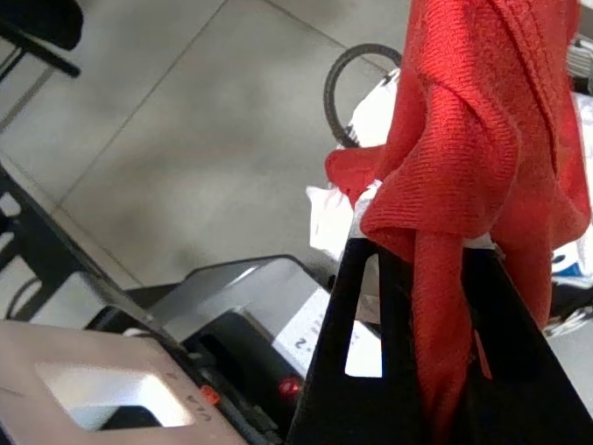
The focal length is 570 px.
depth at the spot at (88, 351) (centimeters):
44.4
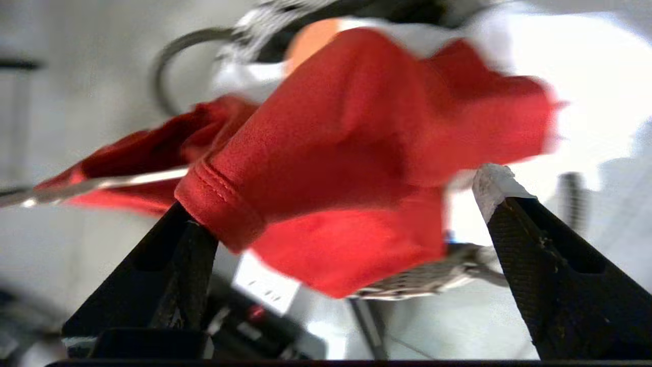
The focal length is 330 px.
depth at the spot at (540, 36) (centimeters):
24.5
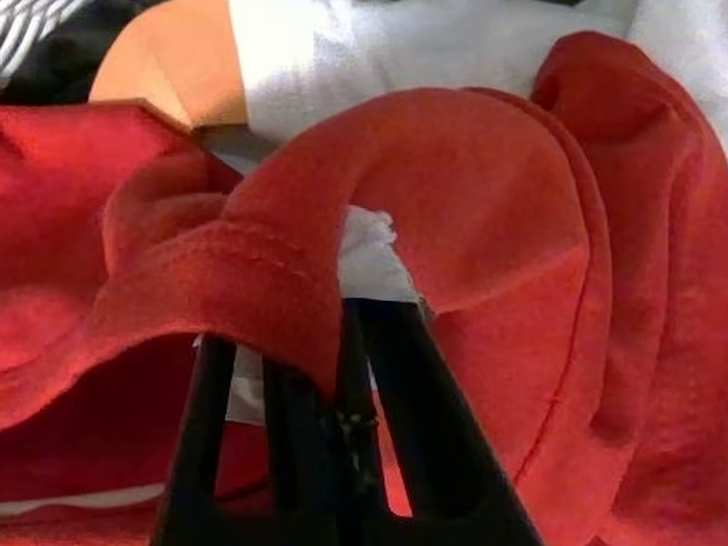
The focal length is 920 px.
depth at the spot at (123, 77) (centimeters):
29.4
